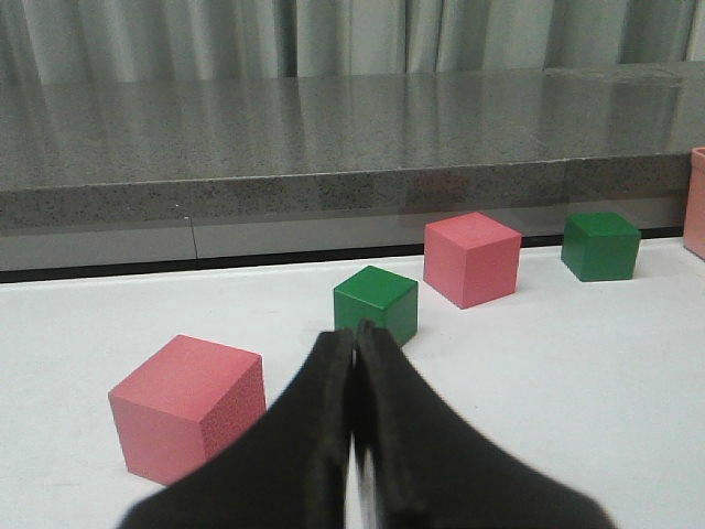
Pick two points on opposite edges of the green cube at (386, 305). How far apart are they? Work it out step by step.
Physical size: about 6.6 cm
Edges: (334, 292), (416, 313)
Size in pixels = sqrt((416 - 334)^2 + (313 - 292)^2) = 85 px
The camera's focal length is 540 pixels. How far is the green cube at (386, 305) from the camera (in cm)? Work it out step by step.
Depth = focal length * physical size / size in pixels = 540 * 6.6 / 85 = 41.9 cm
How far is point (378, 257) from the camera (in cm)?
56.2
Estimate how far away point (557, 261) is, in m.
0.54
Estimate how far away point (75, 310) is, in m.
0.48
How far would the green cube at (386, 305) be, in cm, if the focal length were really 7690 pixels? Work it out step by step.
Depth = focal length * physical size / size in pixels = 7690 * 6.6 / 85 = 597.1 cm
